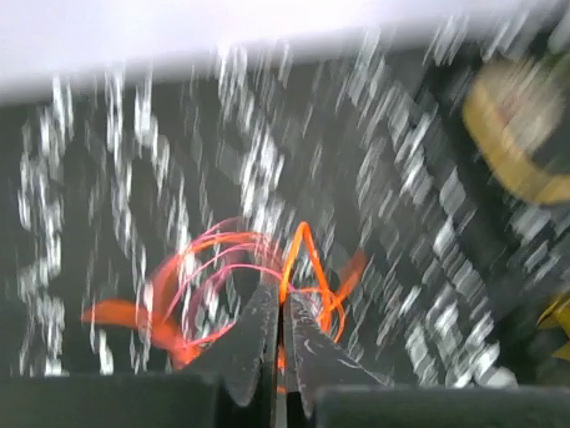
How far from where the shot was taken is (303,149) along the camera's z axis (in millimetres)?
663

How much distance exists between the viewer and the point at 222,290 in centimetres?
56.5

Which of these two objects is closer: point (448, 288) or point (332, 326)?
point (332, 326)

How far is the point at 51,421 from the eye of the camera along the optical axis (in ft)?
0.10

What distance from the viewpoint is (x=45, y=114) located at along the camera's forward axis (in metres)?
0.66

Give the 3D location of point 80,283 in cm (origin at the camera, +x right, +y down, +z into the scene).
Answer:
(-23.6, 8.1, 55.7)

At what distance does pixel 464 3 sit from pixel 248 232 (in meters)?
0.50

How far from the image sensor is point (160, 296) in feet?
1.83

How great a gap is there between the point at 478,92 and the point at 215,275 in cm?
42.7

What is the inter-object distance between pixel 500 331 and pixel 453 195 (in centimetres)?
18.5

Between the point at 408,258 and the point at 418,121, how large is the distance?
0.21 metres

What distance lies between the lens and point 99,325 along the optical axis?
53.8 centimetres

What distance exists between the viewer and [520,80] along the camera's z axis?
69.1 cm

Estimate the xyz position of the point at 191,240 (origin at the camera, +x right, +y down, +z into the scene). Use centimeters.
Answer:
(-11.3, 3.2, 59.2)

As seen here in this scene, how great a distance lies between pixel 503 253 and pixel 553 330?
10.9 centimetres

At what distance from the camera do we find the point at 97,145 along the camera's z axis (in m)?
0.65

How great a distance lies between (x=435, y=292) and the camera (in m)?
0.58

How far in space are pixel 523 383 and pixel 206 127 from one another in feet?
1.66

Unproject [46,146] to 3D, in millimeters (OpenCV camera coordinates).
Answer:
(-310, -87, 639)

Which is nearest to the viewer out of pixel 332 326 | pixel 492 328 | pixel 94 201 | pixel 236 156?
pixel 332 326

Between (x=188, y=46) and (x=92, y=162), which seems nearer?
(x=92, y=162)

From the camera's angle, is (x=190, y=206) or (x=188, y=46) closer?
(x=190, y=206)

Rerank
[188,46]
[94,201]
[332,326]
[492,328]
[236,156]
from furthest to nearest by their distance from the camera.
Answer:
[188,46]
[236,156]
[94,201]
[492,328]
[332,326]
